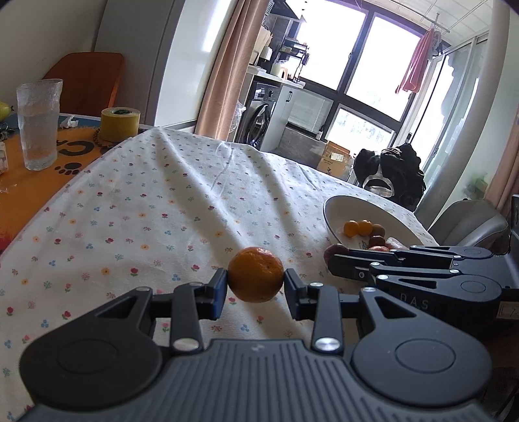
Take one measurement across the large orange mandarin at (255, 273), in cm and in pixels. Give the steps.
Real size: about 3.6 cm
Endpoints: (253, 302), (257, 247)
Size in the image = sqrt((257 - 253)^2 + (302 - 247)^2) = 55 px
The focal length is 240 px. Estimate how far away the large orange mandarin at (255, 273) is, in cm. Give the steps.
Depth = focal length * real size / size in the image = 240 * 3.6 / 55 = 15.7 cm
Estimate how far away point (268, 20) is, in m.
2.115
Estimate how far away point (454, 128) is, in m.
1.093
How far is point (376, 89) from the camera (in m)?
2.211
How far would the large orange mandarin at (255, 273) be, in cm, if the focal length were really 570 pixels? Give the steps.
Depth = focal length * real size / size in the image = 570 * 3.6 / 55 = 37.3 cm
